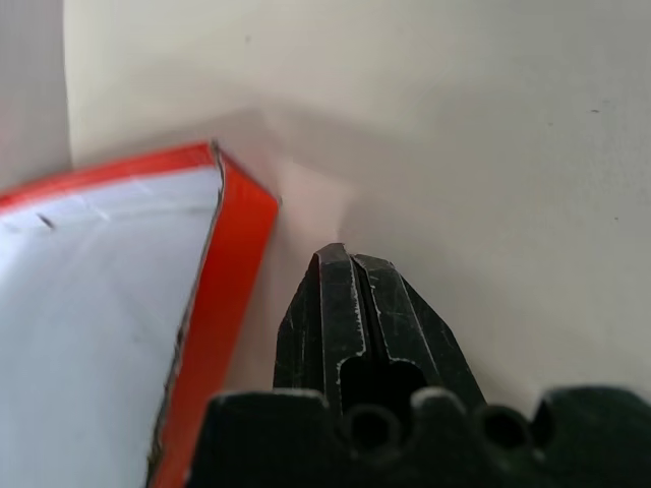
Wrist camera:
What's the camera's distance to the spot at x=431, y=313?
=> 7.1 cm.
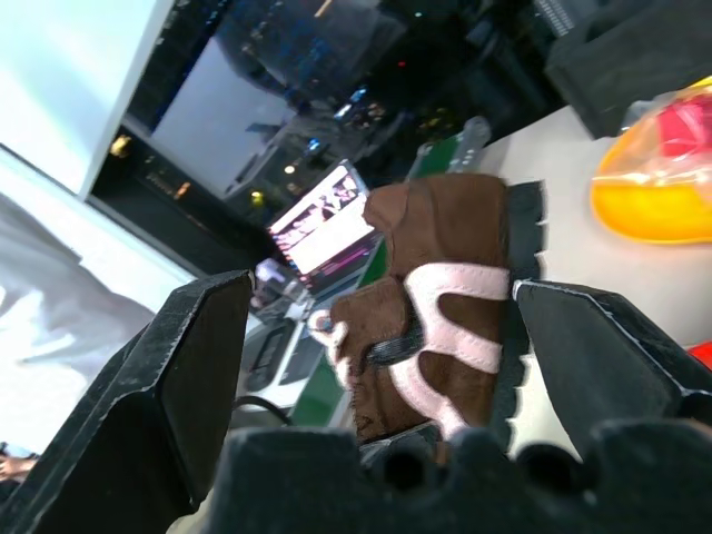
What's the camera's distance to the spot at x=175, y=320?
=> 7.0 cm.
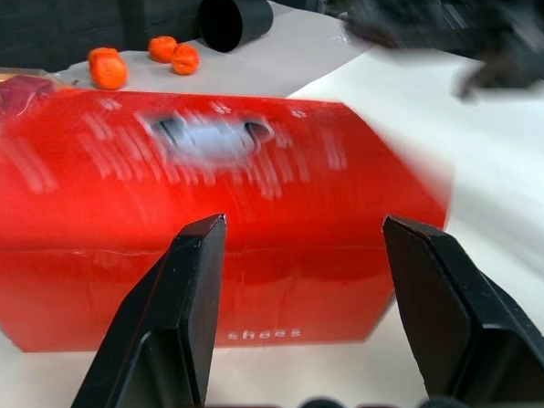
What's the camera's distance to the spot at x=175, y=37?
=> 49.7 cm.
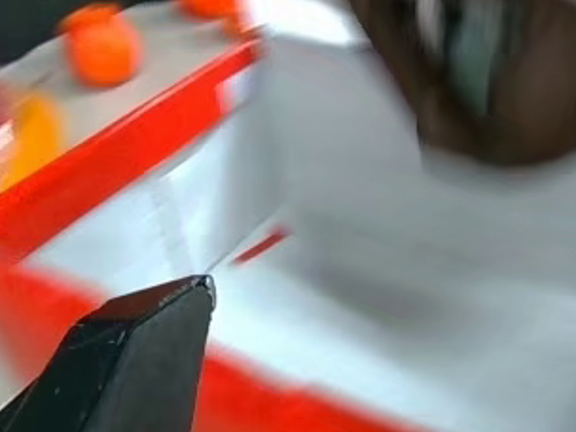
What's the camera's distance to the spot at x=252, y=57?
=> 28.2 cm.
